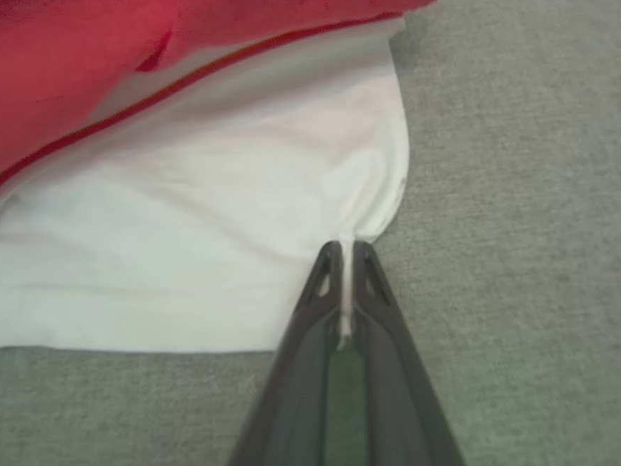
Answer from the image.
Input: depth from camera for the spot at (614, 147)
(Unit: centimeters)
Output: It's about 9.9 centimeters away.
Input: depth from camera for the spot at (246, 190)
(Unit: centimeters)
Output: It's about 10.8 centimeters away.
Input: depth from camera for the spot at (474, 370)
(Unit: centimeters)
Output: It's about 8.2 centimeters away.
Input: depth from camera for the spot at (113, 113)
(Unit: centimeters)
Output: It's about 11.6 centimeters away.
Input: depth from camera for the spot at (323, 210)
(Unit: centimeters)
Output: It's about 10.2 centimeters away.
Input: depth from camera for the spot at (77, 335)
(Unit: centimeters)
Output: It's about 9.9 centimeters away.
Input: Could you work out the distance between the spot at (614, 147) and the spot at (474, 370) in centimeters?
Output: ~8.6 centimeters
